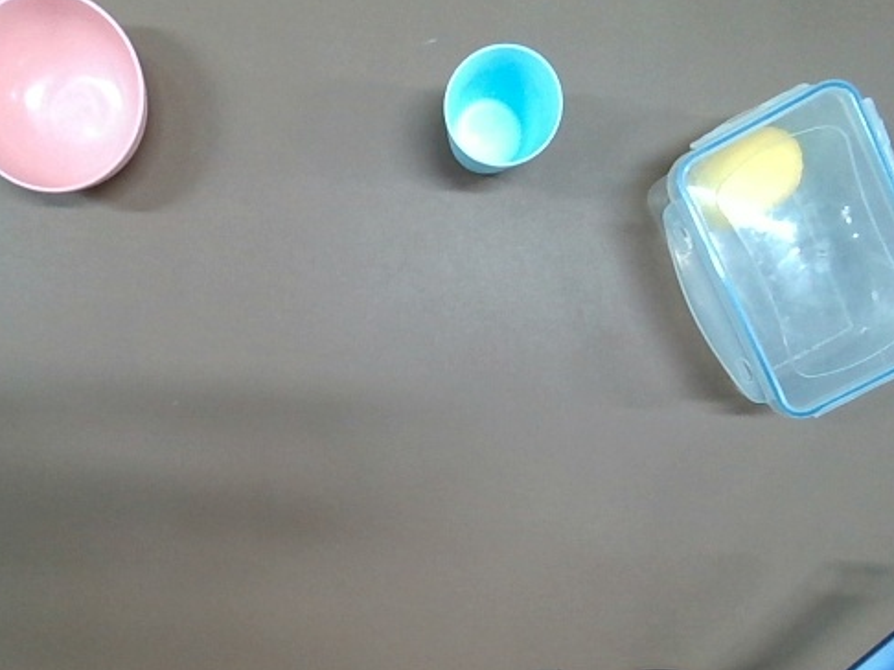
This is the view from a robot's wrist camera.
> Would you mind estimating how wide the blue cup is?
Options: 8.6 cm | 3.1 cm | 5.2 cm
8.6 cm
